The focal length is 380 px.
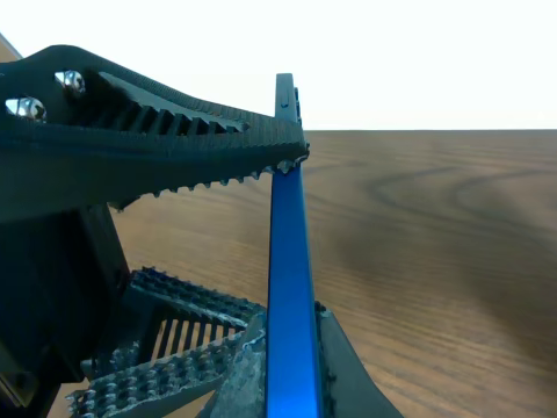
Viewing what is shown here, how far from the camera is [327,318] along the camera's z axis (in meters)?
0.090

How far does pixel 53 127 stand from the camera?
71 mm

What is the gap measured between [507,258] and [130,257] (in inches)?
18.35

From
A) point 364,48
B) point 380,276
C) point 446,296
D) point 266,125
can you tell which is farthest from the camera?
point 364,48

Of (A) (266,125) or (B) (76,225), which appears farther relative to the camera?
(B) (76,225)

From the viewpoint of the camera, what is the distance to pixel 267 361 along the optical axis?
68 mm

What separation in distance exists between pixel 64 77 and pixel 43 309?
0.213 feet

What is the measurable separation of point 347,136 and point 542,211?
258 mm

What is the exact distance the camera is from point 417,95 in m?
0.453

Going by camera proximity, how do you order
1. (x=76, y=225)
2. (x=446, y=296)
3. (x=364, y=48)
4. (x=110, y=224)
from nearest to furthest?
(x=76, y=225), (x=110, y=224), (x=446, y=296), (x=364, y=48)

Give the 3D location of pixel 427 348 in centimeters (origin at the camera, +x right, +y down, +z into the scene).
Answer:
(12.7, 11.9, 31.8)

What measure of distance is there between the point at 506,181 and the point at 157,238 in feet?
1.469

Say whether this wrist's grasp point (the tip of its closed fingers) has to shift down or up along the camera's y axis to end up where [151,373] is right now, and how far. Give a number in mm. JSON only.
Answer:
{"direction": "down", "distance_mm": 22}

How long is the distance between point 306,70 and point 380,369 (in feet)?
1.202

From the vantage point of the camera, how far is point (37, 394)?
0.402ft

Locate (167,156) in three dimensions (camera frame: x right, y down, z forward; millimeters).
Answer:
(-23, -11, 80)

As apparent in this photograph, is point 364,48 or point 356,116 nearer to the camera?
point 364,48

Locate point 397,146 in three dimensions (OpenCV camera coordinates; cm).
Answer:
(15.3, -8.0, 48.4)

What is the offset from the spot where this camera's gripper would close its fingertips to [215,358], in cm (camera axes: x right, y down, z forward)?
(-2.3, 1.8, 3.7)

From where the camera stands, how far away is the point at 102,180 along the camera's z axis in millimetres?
76

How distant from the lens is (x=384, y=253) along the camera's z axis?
0.391 meters

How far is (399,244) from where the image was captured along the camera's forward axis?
39.2cm

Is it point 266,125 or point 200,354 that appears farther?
point 200,354

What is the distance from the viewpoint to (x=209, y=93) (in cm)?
60.5

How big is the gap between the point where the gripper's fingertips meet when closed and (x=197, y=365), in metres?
0.050

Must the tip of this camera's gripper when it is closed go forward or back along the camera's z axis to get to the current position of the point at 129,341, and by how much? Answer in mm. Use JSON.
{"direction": "forward", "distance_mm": 45}

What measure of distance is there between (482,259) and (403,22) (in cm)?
25.4
